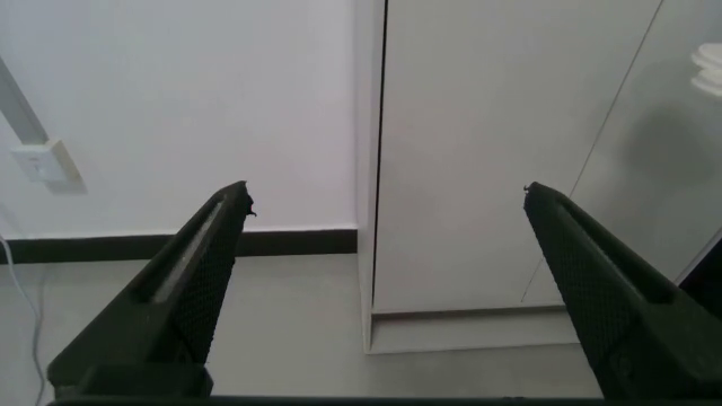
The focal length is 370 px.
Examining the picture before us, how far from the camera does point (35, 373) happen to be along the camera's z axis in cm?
62.6

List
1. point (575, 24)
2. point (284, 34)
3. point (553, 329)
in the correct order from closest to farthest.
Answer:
point (575, 24) < point (284, 34) < point (553, 329)

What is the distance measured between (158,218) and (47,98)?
26.8cm

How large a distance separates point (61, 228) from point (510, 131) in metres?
0.846

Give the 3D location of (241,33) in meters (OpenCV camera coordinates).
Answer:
(-0.176, -0.265, 0.555)

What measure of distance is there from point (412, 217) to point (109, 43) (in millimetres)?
523

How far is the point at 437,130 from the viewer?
378 millimetres

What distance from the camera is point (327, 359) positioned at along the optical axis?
2.151ft

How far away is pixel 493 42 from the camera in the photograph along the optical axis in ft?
1.080

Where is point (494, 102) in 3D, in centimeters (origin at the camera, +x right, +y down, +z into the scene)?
(13.8, -10.5, 36.5)

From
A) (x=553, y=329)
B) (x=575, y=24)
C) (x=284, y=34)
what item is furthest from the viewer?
(x=553, y=329)

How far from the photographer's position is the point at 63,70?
0.566m

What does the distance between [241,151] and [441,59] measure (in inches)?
17.35

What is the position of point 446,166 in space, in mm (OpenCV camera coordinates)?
(99, -45, 407)

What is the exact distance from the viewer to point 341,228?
78.4cm

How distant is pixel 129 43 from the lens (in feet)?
1.809

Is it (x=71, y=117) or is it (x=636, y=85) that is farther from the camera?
(x=71, y=117)

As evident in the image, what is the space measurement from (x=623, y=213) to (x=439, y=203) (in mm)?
253

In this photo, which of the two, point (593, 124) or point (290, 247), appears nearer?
point (593, 124)

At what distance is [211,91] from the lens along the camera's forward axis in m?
0.600

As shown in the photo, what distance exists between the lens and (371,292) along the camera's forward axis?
534 millimetres

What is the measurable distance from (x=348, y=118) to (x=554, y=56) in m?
0.363

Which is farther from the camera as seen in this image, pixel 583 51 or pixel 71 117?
pixel 71 117
